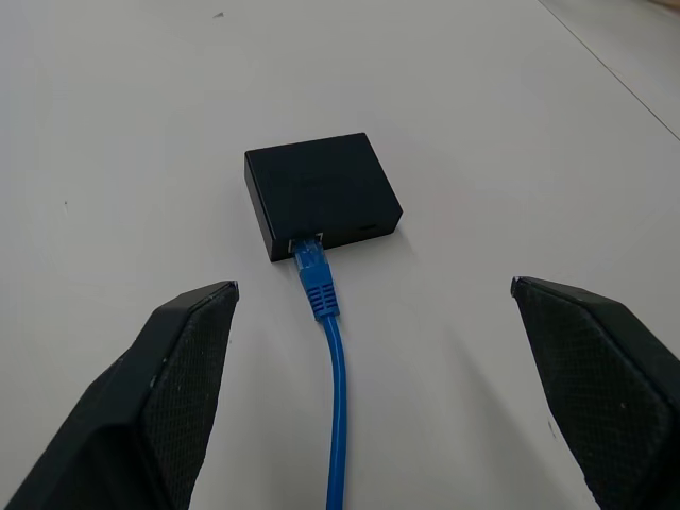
### Could you tell me whether the small black box would fit into a gap 4.1 cm wide?
no

